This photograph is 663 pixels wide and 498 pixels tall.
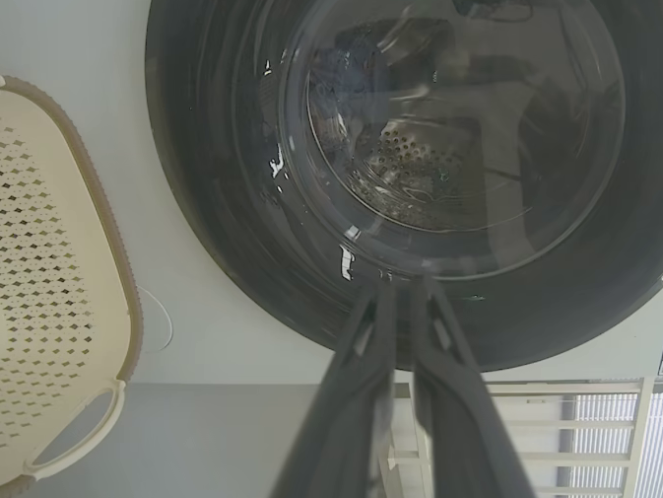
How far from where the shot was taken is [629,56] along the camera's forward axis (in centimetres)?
31.1

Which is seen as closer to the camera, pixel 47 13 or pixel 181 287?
pixel 47 13

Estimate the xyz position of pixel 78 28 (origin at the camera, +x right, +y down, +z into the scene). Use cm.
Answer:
(-20.5, -18.0, 40.7)

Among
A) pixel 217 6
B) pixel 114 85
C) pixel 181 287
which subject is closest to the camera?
pixel 217 6

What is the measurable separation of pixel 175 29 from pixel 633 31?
33.1 centimetres

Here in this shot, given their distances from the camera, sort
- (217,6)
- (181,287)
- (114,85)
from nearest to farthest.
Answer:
1. (217,6)
2. (114,85)
3. (181,287)

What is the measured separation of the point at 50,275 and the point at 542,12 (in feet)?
1.615

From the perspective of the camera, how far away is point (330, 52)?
0.383 meters

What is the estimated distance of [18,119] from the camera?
41.5 cm

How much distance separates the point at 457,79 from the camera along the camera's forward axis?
0.376m

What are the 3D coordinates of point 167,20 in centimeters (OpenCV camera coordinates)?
(-11.7, -16.5, 35.2)

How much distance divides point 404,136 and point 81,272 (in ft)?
1.071

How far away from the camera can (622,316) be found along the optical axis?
15.52 inches

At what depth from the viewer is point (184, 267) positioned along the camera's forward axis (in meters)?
0.516

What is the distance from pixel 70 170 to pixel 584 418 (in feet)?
4.819

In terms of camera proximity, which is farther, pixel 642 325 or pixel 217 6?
pixel 642 325

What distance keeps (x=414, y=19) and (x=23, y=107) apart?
1.031 feet

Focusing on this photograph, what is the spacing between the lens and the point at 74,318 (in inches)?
19.91

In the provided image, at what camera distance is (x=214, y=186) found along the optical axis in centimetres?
41.2

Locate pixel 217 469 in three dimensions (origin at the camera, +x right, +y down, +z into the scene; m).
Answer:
(-0.191, 0.380, 0.907)

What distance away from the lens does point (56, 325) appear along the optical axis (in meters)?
0.510

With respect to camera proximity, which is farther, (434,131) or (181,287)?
(181,287)

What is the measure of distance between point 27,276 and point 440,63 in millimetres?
429
